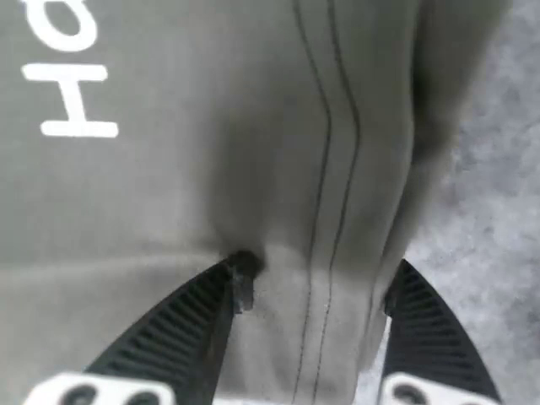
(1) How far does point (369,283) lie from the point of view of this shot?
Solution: The distance from the camera to point (369,283) comes out to 13.2 cm.
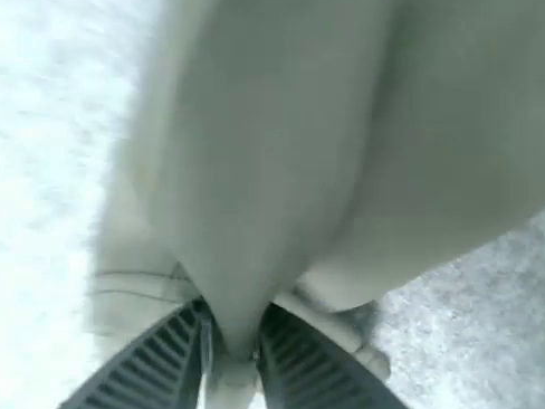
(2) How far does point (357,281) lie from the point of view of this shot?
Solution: The distance from the camera to point (357,281) comes out to 20.9 cm.
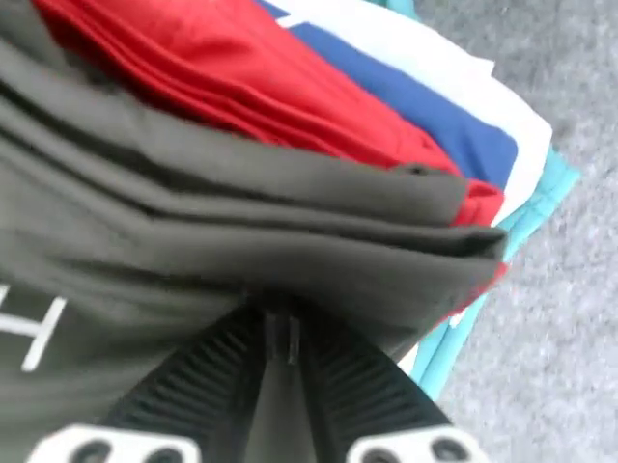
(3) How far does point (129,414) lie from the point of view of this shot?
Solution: The distance from the camera to point (129,414) comes out to 8.2 cm.
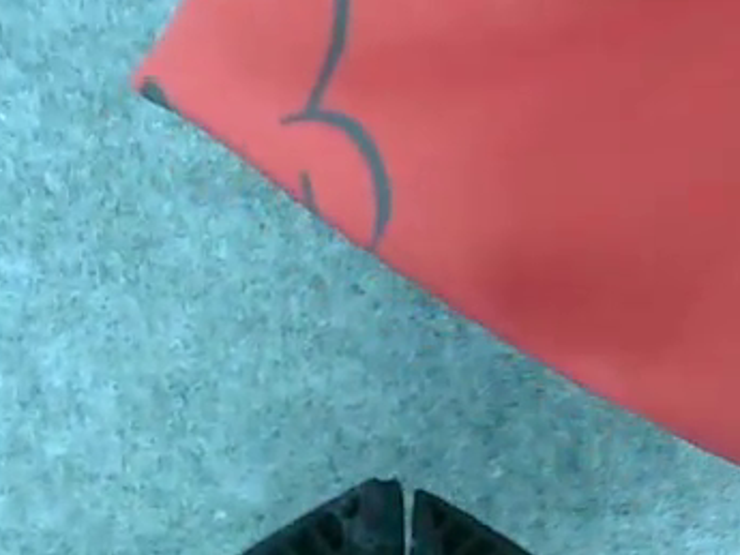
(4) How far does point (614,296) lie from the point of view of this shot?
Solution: The distance from the camera to point (614,296) comes out to 14.4 cm.
